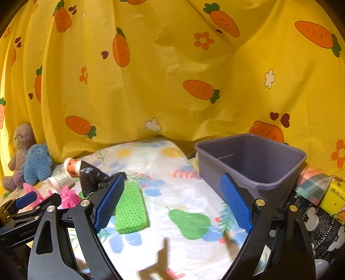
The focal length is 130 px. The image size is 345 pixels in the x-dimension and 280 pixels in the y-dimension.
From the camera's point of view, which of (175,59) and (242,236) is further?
(175,59)

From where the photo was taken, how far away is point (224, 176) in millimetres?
100

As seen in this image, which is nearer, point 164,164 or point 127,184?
point 127,184

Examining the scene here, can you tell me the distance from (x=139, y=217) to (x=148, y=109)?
36.7 cm

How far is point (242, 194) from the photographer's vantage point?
0.075m

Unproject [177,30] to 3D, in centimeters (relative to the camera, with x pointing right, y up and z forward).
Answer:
(2.6, 44.3, 39.5)

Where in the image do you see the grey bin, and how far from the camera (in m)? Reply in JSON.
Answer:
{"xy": [254, 159], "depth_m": 0.379}

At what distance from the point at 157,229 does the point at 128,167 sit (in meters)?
0.240

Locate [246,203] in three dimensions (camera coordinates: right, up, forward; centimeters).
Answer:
(4.6, -3.9, 6.6)

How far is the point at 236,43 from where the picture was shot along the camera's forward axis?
39.4cm

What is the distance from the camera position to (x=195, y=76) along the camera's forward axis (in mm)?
506

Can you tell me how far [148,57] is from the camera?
459 millimetres

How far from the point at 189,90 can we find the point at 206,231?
50.9cm

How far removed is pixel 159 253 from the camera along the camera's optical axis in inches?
5.95

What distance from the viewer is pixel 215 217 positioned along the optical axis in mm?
203

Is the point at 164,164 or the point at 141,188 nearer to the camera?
the point at 141,188

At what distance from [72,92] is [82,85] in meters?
0.063

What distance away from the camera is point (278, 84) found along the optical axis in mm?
296
